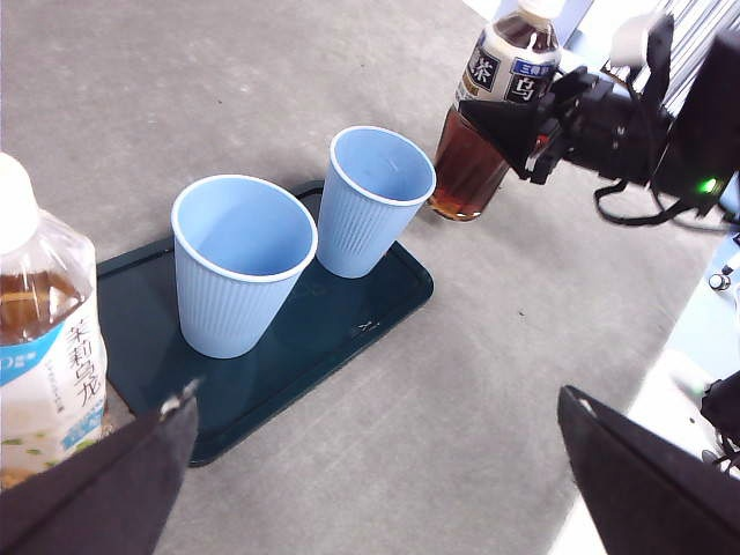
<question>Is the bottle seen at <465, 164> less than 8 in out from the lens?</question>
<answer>No.</answer>
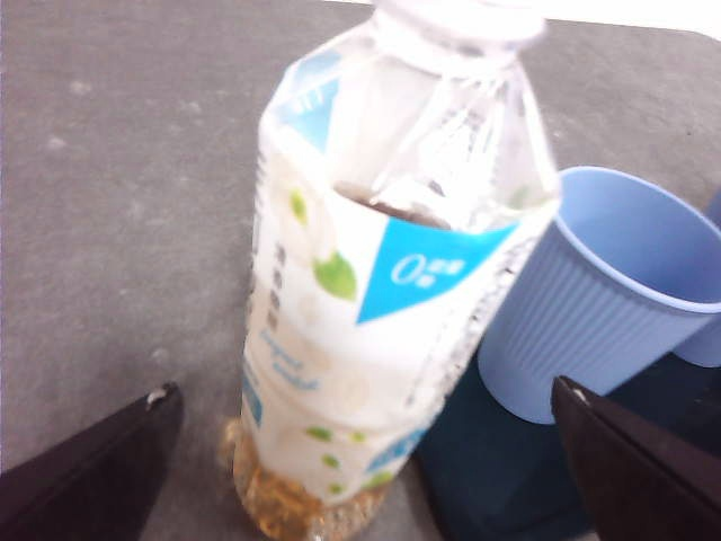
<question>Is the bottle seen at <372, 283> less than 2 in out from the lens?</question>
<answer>No.</answer>
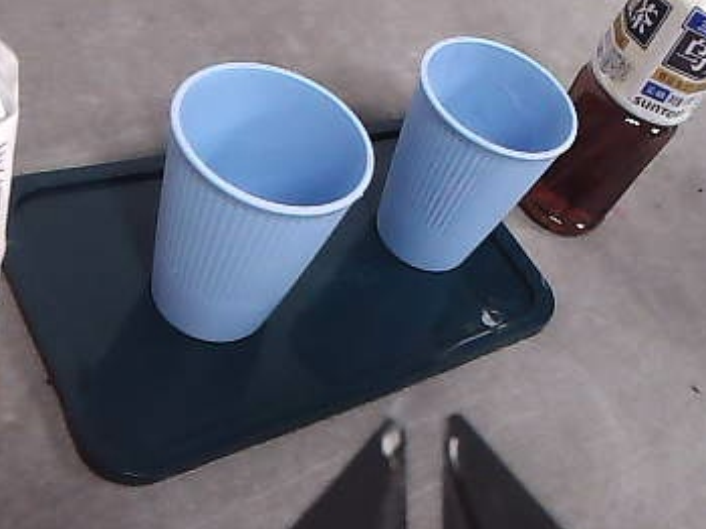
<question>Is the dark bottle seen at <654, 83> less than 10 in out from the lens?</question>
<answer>No.</answer>
